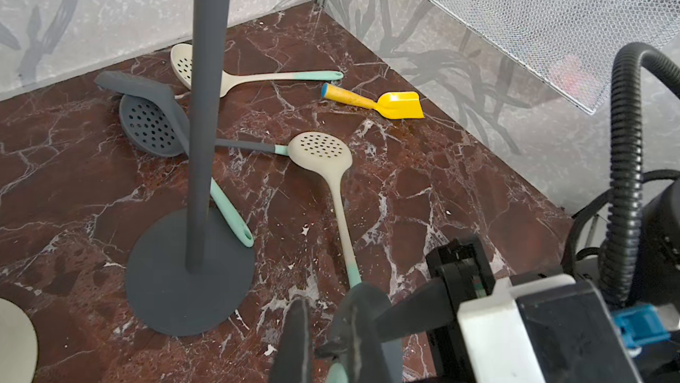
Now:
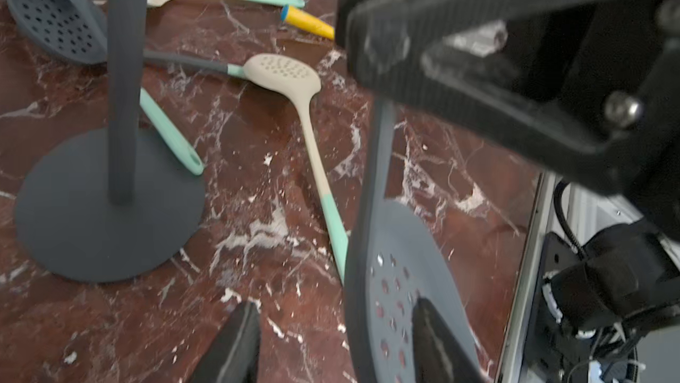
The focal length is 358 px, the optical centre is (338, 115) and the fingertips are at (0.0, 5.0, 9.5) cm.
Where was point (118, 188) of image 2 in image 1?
[193, 259]
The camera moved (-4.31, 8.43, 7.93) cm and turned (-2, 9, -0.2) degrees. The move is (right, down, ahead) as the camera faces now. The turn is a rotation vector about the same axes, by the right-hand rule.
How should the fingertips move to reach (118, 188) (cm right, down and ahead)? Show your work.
Same point in image 1: (193, 259)
Lens distortion: small, but non-square pixels can throw off triangulation
Depth by eye ≈ 29.4 cm
Right of the camera ≈ -18.1 cm
Down from the camera ≈ 5.6 cm
Offset = (right, down, depth) - fingertips = (-18.1, 5.6, 29.4) - (0.0, 5.0, 9.5) = (-18.1, 0.6, 19.9) cm
Is that point where the fingertips would close? no
